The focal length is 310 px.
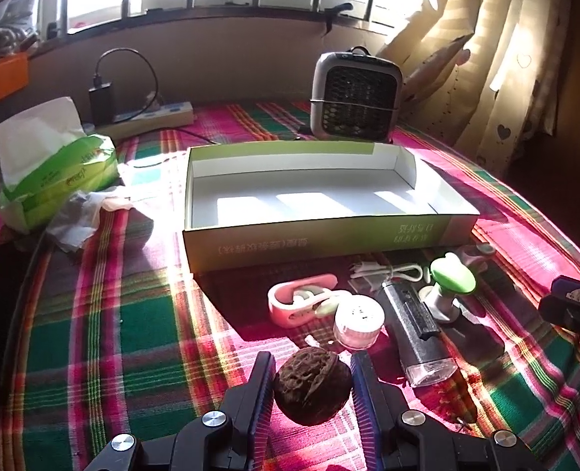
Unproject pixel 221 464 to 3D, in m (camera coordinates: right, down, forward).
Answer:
(-0.018, 0.053, 0.056)

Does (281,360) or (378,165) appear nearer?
(281,360)

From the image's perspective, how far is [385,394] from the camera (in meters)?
0.080

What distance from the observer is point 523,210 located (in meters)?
0.344

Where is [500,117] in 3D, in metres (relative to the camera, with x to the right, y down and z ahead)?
(0.640, -0.400, 0.750)

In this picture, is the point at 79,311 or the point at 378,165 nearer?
the point at 79,311

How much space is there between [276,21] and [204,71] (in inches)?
7.43

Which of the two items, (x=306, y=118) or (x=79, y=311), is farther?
(x=306, y=118)

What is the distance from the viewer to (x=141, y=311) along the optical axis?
0.174m

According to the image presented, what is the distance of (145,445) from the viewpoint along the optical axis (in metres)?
0.060

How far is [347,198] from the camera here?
293 millimetres

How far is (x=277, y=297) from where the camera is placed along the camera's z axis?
173 millimetres

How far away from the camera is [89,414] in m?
0.116

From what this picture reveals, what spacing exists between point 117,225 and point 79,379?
0.147 m

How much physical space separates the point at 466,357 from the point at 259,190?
0.741 feet

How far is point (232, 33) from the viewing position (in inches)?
21.55

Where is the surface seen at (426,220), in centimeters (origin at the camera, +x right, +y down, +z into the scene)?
(10.4, -1.4, 21.9)

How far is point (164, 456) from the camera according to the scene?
0.057 meters

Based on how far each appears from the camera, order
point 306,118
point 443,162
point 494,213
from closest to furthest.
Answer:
point 494,213
point 443,162
point 306,118

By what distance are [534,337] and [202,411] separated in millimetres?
236

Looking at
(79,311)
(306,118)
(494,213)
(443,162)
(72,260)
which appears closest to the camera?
(79,311)

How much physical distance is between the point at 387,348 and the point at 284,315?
64 mm

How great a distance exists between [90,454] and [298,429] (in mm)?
110
